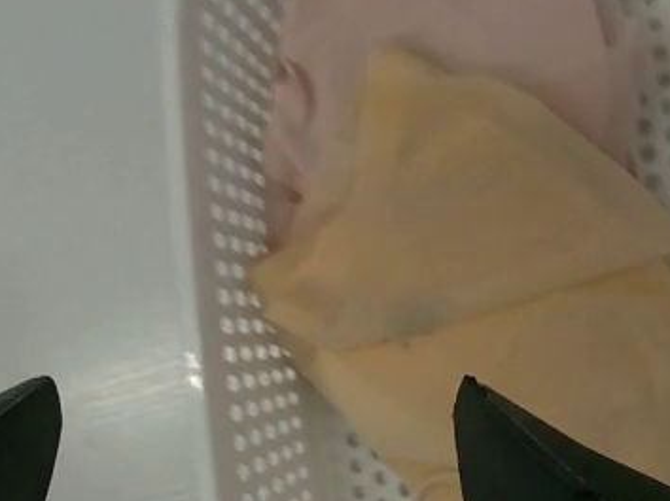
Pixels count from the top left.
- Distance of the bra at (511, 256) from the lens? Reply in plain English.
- Close to 28.2 centimetres.
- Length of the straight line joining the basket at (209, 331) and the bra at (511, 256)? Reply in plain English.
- 11.8 centimetres or so.
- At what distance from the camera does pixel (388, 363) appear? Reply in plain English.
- Looks like 29.3 centimetres.
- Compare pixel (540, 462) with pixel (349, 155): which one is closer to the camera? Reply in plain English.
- It's pixel (540, 462).
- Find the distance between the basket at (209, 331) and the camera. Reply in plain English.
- 28.6 centimetres or so.
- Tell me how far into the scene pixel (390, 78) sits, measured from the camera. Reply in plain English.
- Roughly 31.4 centimetres from the viewpoint.
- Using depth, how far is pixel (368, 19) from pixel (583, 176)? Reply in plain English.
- I get 11.2 centimetres.
